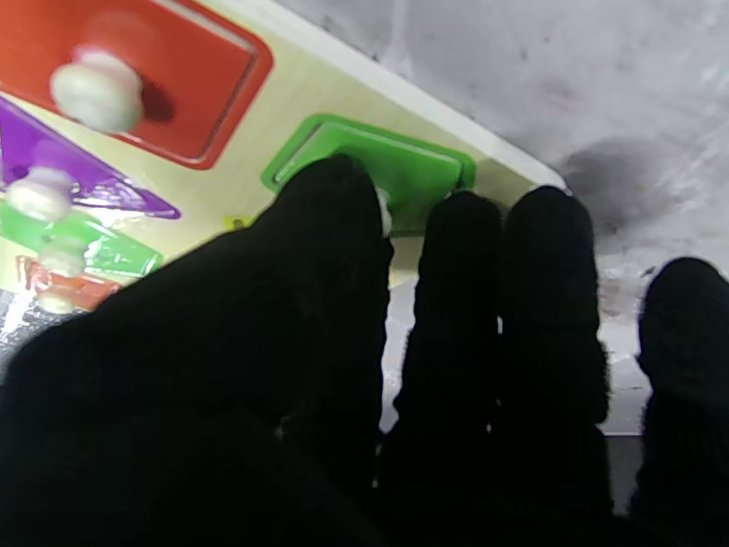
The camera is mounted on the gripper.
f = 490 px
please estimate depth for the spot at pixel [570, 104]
3.5 inches
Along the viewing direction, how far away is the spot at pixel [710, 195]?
4.3 inches
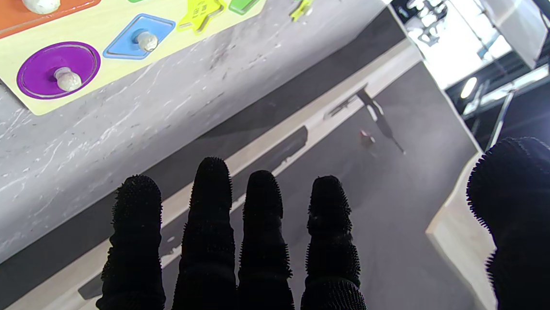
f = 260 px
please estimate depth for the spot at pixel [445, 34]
139.0 inches
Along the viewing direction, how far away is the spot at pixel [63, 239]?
15.4 inches
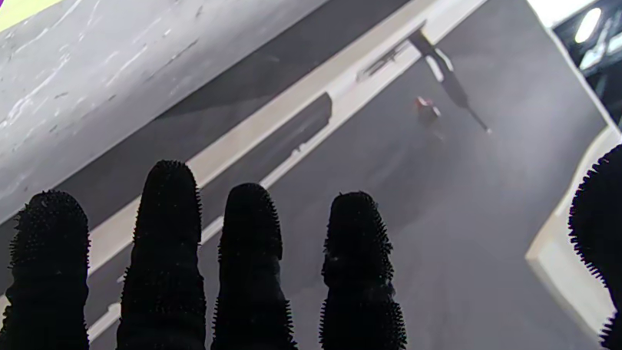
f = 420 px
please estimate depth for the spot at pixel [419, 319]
27.4 inches
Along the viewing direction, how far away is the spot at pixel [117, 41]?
11.4 inches
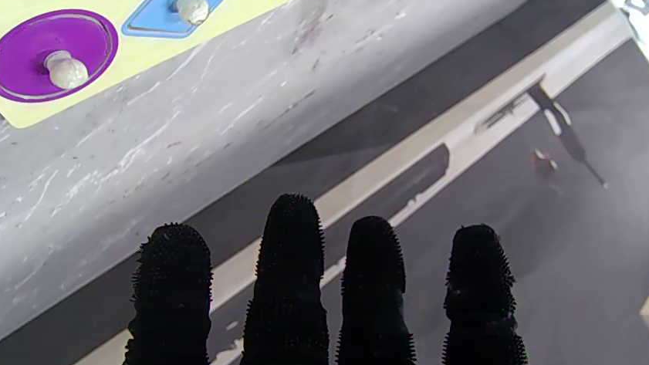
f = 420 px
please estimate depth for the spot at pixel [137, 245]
18.7 inches
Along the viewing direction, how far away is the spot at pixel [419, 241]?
25.1 inches
